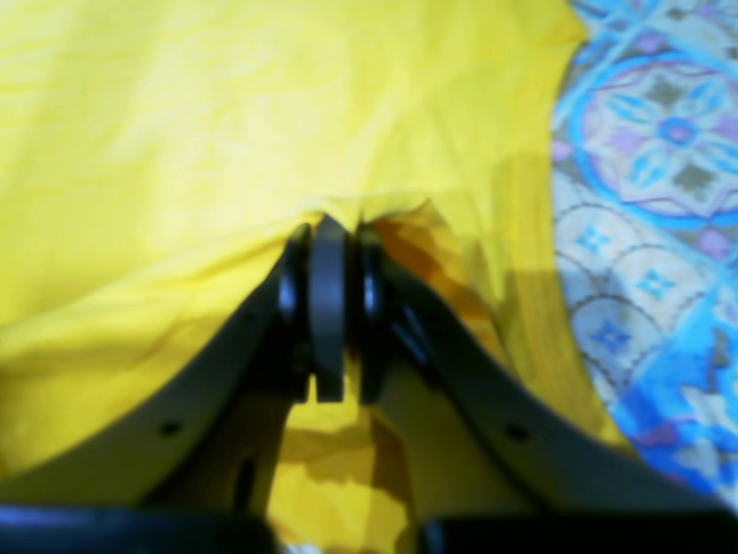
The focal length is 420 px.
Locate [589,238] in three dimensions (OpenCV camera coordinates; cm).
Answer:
(9.4, -1.7, 18.7)

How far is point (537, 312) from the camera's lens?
0.590 feet

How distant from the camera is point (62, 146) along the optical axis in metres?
0.251

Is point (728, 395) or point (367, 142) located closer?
point (728, 395)

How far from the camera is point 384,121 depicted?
0.223m

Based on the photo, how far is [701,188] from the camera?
18.8cm

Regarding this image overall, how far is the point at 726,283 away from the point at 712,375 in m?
0.038

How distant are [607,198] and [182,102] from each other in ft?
0.774

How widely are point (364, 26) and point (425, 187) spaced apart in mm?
114

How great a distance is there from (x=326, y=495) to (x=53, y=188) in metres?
0.234

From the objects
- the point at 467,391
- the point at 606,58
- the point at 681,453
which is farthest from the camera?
the point at 606,58

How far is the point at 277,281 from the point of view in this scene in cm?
9.2

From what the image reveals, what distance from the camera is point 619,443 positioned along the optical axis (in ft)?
0.528

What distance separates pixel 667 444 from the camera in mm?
159

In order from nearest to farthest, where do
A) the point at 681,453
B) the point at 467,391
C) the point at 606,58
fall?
the point at 467,391 → the point at 681,453 → the point at 606,58

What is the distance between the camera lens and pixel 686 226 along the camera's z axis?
0.183m

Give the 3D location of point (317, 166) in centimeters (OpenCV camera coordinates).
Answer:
(-2.8, -5.8, 22.0)

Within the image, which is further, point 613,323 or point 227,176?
point 227,176

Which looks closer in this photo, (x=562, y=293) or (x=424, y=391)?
(x=424, y=391)

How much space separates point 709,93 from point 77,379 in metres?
0.317

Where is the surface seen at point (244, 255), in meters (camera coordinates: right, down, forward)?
(-0.059, -0.010, 0.197)

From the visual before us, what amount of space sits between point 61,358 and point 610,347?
0.772 ft

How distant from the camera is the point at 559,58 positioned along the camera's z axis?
0.219 metres
